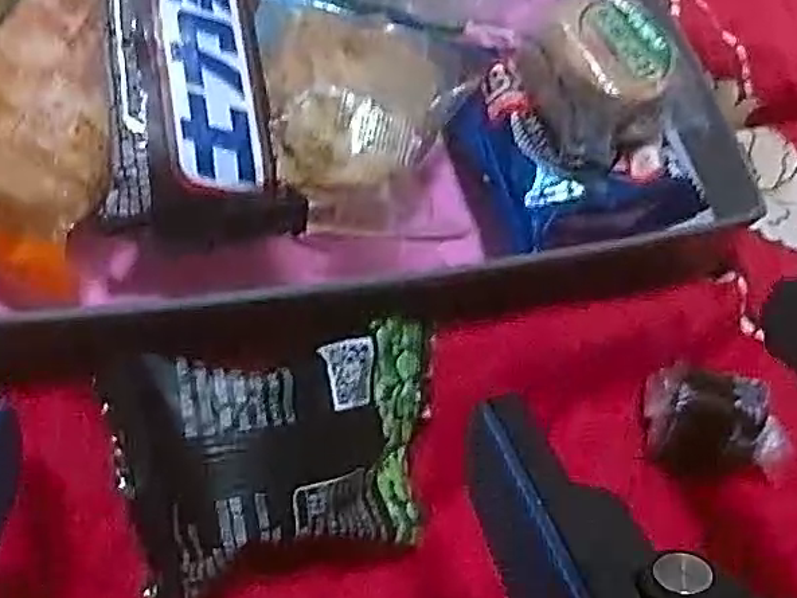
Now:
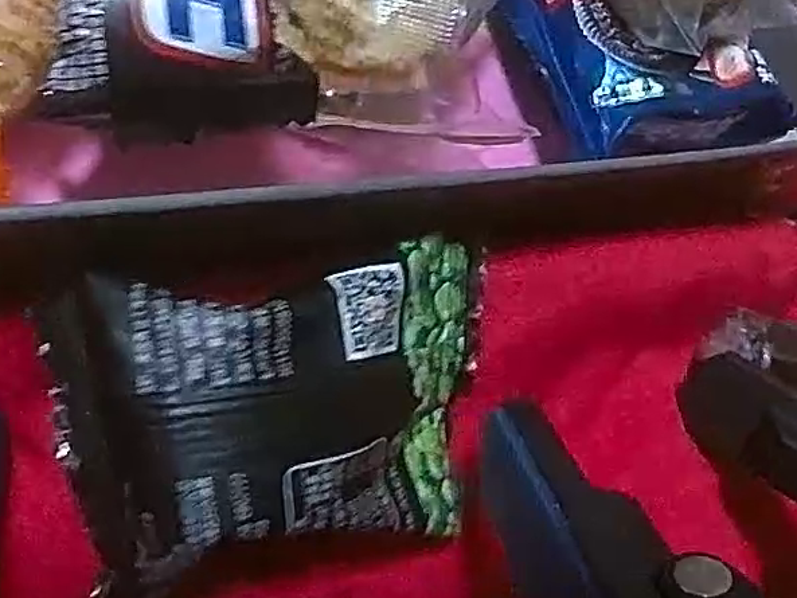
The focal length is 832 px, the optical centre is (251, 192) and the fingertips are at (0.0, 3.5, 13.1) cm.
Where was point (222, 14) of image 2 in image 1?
[237, 157]
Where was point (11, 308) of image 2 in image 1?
[79, 378]
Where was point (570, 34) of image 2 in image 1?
[508, 145]
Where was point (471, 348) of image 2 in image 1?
[426, 400]
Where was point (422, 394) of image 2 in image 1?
[389, 435]
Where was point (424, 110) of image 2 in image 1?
[388, 217]
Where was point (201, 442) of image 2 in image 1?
[232, 472]
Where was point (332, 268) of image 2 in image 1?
[321, 341]
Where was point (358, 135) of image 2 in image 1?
[337, 239]
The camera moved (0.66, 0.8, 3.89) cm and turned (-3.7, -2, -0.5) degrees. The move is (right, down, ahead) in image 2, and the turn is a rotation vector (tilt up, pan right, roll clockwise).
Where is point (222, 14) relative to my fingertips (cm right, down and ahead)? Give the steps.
Same point in image 1: (237, 157)
Lens distortion: small
Corrected for the turn = (237, 157) rotated by (3.7, 2, 0.5) degrees = (267, 103)
Parallax in y = 103 − 14 = 89 px
Pixels from centre = 103 − 192 = -89 px
Depth = (focal length × move down − pixels from centre × move ahead) / parallax = (832 × 0.8 − (-89) × 3.89) / 89 = (665.6 − (-346.21)) / 89 = 1011.81 / 89 = 11.4 cm
Right of the camera = (x − centre x) × depth / focal length = (222 − 251) × 11.4 / 832 = -0.4 cm
Down from the camera = (y − centre y) × depth / focal length = (14 − 192) × 11.4 / 832 = -2.4 cm
Offset = (right, down, depth) − fingertips = (-0.4, -2.4, 11.4) − (0.0, 3.5, 13.1) = (-0.4, -5.9, -1.7) cm
Is that point where the fingertips would close? no
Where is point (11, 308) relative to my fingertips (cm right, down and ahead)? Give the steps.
Same point in image 1: (79, 378)
Lens distortion: small
Corrected for the turn = (79, 378) rotated by (3.7, 2, 0.5) degrees = (110, 320)
Parallax in x = 110 − 11 = 99 px
Pixels from centre = 110 − 251 = -141 px
Depth = (focal length × move right − pixels from centre × move ahead) / parallax = (832 × 0.66 − (-141) × 3.89) / 99 = (549.12 − (-548.49)) / 99 = 1097.61 / 99 = 11.1 cm
Right of the camera = (x − centre x) × depth / focal length = (11 − 251) × 11.1 / 832 = -3.2 cm
Down from the camera = (y − centre y) × depth / focal length = (308 − 192) × 11.1 / 832 = 1.5 cm
Offset = (right, down, depth) − fingertips = (-3.2, 1.5, 11.1) − (0.0, 3.5, 13.1) = (-3.2, -2.0, -2.0) cm
Is that point where the fingertips would close? no
